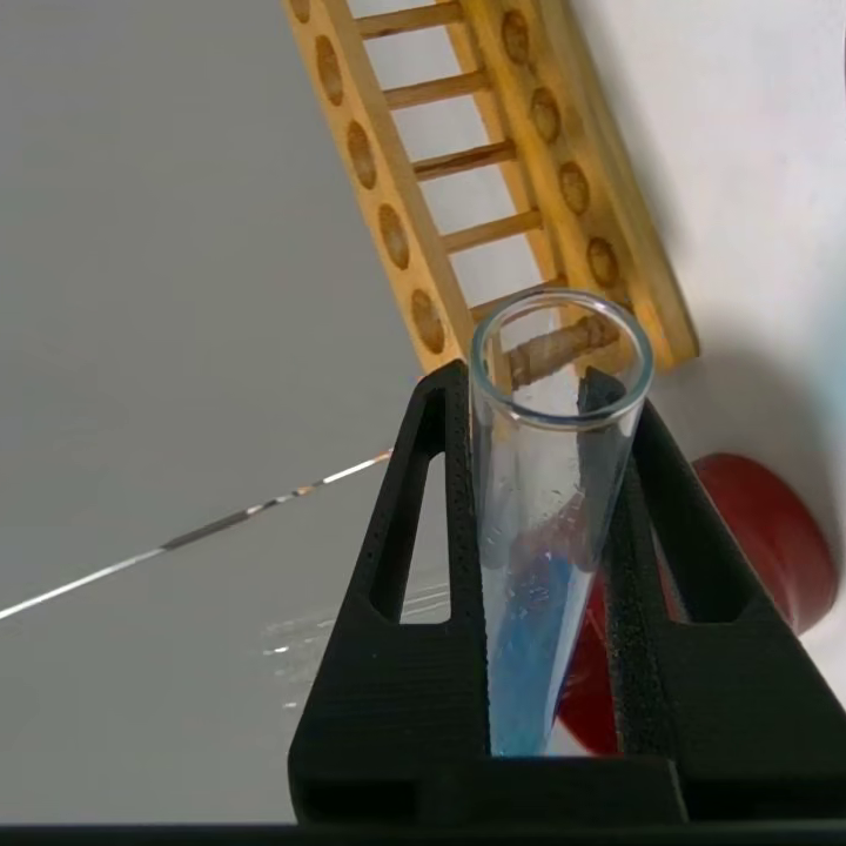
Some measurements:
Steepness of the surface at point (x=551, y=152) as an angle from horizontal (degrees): 2°
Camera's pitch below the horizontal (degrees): 18°
